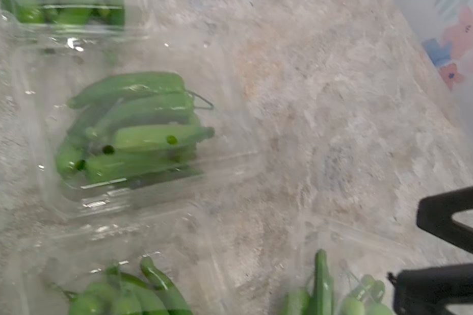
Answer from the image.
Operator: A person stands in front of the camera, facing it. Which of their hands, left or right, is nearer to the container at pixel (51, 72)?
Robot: Right
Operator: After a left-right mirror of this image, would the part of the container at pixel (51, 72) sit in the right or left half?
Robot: Right
